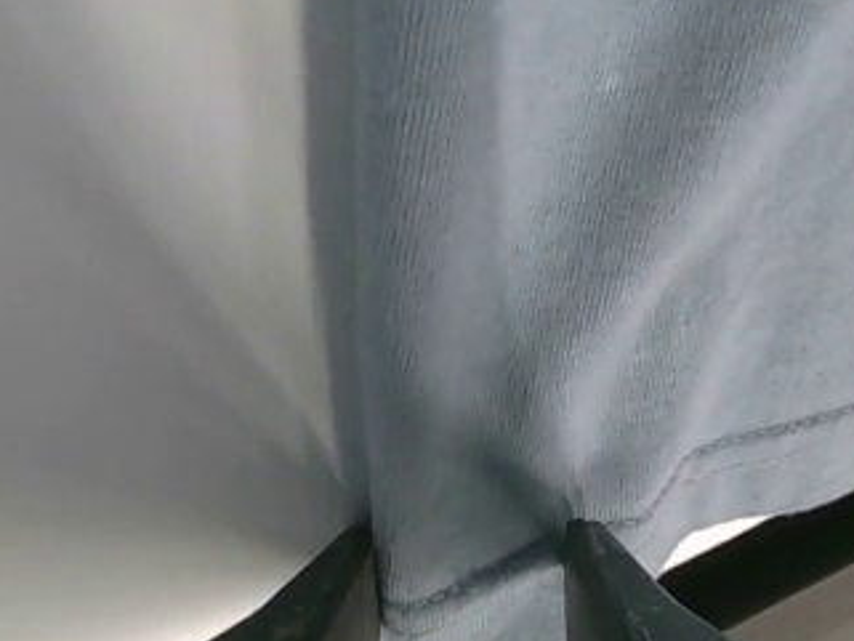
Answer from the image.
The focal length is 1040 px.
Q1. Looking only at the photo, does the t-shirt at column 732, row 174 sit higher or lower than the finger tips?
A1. Higher

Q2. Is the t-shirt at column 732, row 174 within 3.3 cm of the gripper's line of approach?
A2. No

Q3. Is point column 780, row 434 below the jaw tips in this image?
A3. No

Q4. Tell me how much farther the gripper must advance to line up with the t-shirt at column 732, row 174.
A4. Approximately 27 mm

